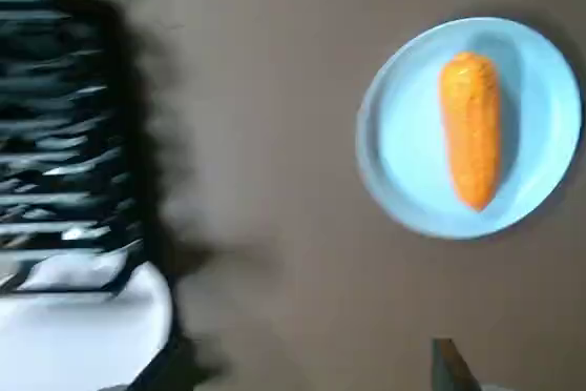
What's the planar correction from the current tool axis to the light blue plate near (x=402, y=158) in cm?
6.6 centimetres to the right, 6.7 centimetres up

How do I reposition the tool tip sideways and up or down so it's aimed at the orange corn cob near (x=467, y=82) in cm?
10.5 centimetres to the right, 12.4 centimetres up

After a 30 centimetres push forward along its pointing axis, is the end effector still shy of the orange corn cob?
no

